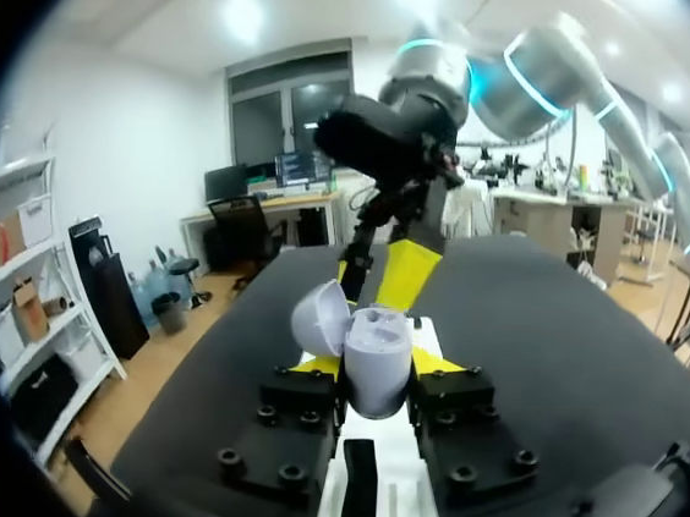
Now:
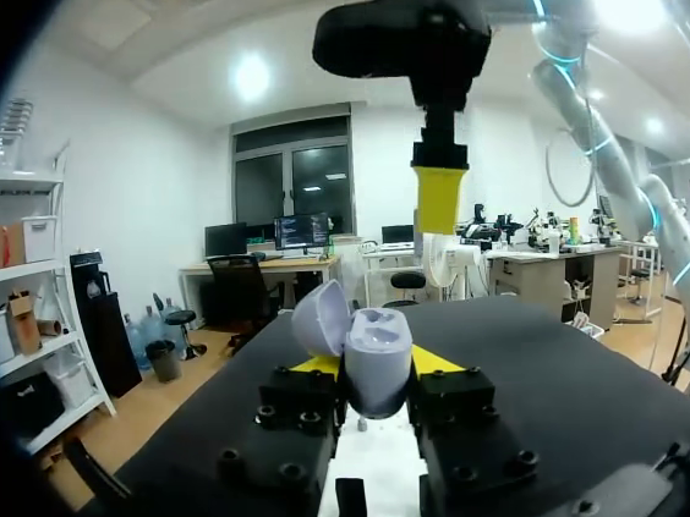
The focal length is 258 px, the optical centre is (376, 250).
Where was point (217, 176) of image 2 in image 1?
[213, 121]
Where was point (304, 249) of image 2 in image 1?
[305, 185]
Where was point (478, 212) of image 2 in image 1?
[485, 149]
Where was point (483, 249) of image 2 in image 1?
[490, 187]
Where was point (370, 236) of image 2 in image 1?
hidden
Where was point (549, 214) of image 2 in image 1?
[557, 159]
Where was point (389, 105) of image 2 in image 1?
[392, 38]
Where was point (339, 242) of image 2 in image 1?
[341, 177]
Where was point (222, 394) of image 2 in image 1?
[222, 344]
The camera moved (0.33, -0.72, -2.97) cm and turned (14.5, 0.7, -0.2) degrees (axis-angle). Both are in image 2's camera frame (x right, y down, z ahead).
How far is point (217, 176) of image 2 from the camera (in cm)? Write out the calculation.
Same point in image 1: (213, 121)
Lens distortion: too large to triangulate
Depth: about 282.5 cm
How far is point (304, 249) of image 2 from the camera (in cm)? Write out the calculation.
Same point in image 1: (305, 185)
Lens distortion: small
Without the rotation = (305, 185) rotated by (-14.5, -0.7, 0.2) degrees = (304, 251)
Shift in y = 251 - 249 = 2 px, too small to triangulate
Depth: about 251.1 cm
